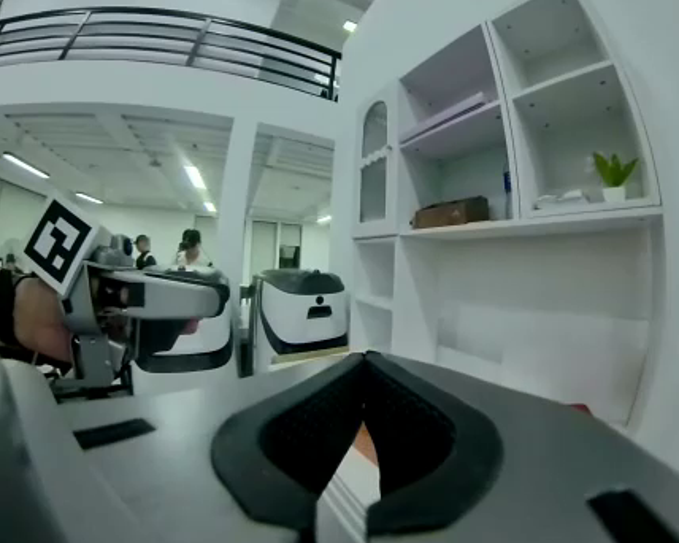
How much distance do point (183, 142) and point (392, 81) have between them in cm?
336.4

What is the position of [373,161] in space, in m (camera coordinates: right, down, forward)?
(0.135, -0.452, 0.904)

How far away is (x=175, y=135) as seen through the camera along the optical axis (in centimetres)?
264.4

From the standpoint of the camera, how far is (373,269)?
108.9 centimetres

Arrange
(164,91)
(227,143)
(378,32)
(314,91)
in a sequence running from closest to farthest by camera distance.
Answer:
(378,32), (164,91), (314,91), (227,143)

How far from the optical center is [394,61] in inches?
49.34

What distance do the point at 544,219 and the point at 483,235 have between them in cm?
29.0

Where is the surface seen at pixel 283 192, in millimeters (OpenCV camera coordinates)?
(-1042, -1391, 4142)

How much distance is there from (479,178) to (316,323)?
120.9cm

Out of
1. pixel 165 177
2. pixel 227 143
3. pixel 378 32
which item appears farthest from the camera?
pixel 165 177

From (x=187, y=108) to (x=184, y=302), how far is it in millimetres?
2550

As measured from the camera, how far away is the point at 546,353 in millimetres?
543

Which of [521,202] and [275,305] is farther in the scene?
[275,305]

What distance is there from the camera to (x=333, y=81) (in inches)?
94.60

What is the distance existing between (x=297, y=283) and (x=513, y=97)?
4.572 ft

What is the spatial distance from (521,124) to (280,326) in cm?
147.4

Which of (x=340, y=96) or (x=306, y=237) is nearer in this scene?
(x=340, y=96)

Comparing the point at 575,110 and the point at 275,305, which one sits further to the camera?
the point at 275,305

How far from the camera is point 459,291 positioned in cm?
88.4

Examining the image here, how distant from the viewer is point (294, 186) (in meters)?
3.924

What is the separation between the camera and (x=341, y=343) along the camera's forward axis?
5.359ft

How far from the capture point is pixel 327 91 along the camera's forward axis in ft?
7.848

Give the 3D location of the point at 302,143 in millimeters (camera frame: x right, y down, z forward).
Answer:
(-485, -1529, 2637)
